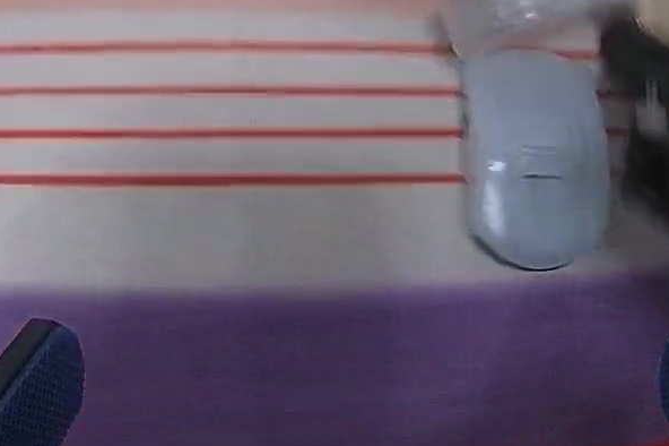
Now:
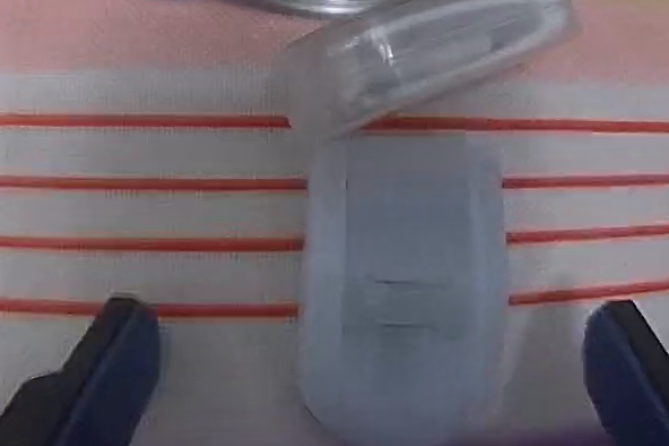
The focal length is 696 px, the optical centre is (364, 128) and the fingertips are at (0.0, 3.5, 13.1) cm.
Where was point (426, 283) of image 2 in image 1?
[553, 149]
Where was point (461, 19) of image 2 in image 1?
out of view
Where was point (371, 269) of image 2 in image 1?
[518, 140]
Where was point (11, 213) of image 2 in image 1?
[248, 116]
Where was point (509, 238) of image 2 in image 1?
[600, 125]
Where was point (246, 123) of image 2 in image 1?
[417, 49]
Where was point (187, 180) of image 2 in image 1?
[380, 88]
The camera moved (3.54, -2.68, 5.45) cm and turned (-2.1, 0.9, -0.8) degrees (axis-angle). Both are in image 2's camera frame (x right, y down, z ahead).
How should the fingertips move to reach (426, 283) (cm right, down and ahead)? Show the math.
Match in image 1: (553, 149)
Lens distortion: small
Without the rotation = (553, 149) rotated by (2.1, -0.9, 0.8) degrees = (541, 126)
Shift in y = 126 − 283 = -157 px
Pixels from centre = 126 − 128 = -2 px
Depth = (focal length × move down − pixels from centre × move ahead) / shift = (696 × (-2.68) − (-2) × 5.45) / (-157) = (-1865.28 − (-10.9)) / (-157) = -1854.38 / (-157) = 11.8 cm
Right of the camera = (x − centre x) × depth / focal length = (426 − 364) × 11.8 / 696 = 1.1 cm
Down from the camera = (y − centre y) × depth / focal length = (283 − 128) × 11.8 / 696 = 2.6 cm
Offset = (right, down, depth) − fingertips = (1.1, 2.6, 11.8) − (0.0, 3.5, 13.1) = (1.1, -0.9, -1.3) cm
Between the fingers? maybe
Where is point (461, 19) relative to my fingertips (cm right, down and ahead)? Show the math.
Match in image 1: out of view, so can't triangulate
Depth ≈ 12.6 cm
Right of the camera = (x − centre x) × depth / focal length = (461 − 364) × 12.6 / 696 = 1.8 cm
Down from the camera = (y − centre y) × depth / focal length = (19 − 128) × 12.6 / 696 = -2.0 cm
Offset = (right, down, depth) − fingertips = (1.8, -2.0, 12.6) − (0.0, 3.5, 13.1) = (1.8, -5.5, -0.5) cm
Between the fingers? no
